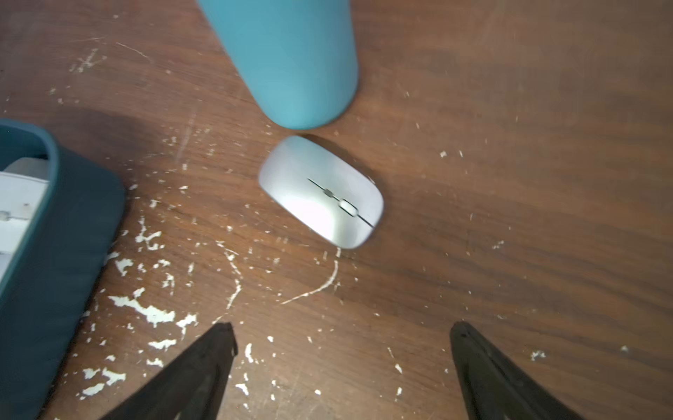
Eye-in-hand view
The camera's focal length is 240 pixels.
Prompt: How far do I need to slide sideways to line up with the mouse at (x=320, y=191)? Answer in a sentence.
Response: That's 0.015 m to the left.

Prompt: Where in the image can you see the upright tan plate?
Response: I can't answer that: there isn't an upright tan plate in the photo.

